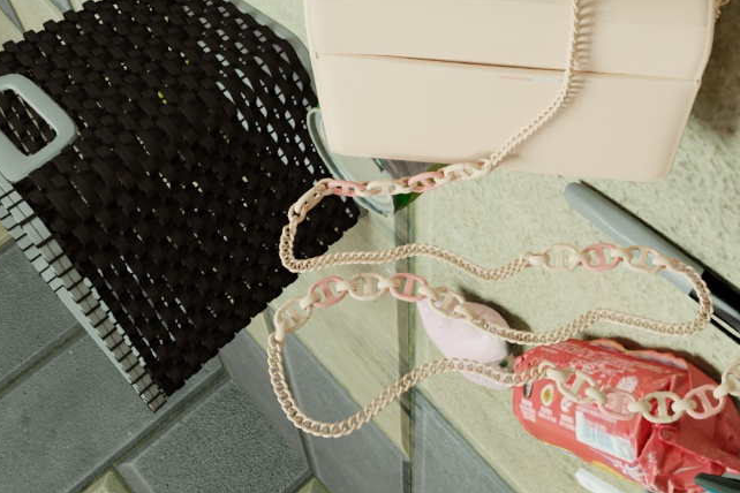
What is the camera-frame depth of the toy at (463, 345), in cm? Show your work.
Edges: (423, 326), (508, 326)
Real size parallel to the image plane ~ 6.8 cm
Size in the image = 508 - 423 = 85 px
Focal length ~ 1060 px
Depth = focal length * real size / size in the image = 1060 * 6.8 / 85 = 84.8 cm
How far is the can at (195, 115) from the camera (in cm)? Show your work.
Edges: (188, 65), (188, 158)
Real size parallel to the image plane ~ 9.8 cm
Size in the image = 158 - 65 = 93 px
Depth = focal length * real size / size in the image = 1060 * 9.8 / 93 = 111.7 cm
